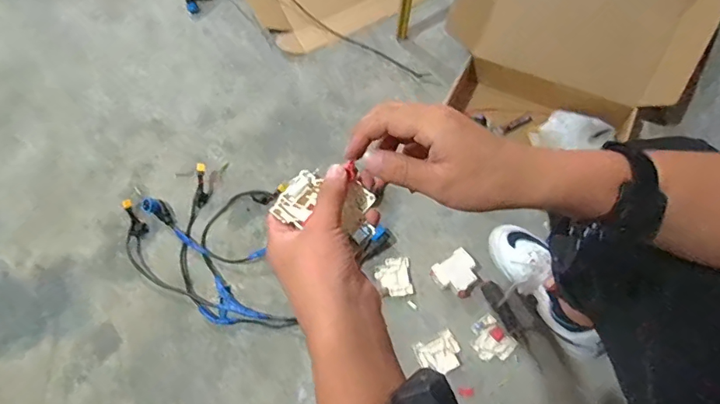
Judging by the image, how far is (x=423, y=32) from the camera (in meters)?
1.204

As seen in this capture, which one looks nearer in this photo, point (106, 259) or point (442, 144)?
point (442, 144)

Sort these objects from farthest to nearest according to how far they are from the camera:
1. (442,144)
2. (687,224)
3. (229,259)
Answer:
(229,259), (687,224), (442,144)

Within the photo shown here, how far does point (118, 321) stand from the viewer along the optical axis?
959 millimetres

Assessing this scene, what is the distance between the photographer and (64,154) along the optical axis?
1.129m

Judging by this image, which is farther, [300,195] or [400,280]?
[400,280]

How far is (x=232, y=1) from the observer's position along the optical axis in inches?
50.36

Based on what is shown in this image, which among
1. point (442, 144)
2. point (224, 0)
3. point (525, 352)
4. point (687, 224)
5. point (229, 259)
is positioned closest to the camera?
point (442, 144)

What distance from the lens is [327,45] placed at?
1.201 meters

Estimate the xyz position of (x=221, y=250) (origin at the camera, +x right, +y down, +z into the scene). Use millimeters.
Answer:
(-286, 101, 990)

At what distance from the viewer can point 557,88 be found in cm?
104.8

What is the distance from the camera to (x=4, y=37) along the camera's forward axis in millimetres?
1333

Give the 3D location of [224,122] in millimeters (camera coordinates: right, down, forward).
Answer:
(-324, -191, 1144)

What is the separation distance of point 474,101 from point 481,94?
2.7 cm

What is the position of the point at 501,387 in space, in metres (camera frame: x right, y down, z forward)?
(0.251, 0.330, 0.851)

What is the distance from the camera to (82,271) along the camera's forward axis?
3.298 feet

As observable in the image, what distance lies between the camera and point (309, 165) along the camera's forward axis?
1084 millimetres

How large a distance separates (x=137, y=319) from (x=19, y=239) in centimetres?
34.7

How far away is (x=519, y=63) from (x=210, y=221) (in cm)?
75.6

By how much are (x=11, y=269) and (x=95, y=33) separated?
0.661 m

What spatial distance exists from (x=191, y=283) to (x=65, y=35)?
856 mm

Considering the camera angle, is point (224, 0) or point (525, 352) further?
point (224, 0)

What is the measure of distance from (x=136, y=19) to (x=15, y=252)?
682mm
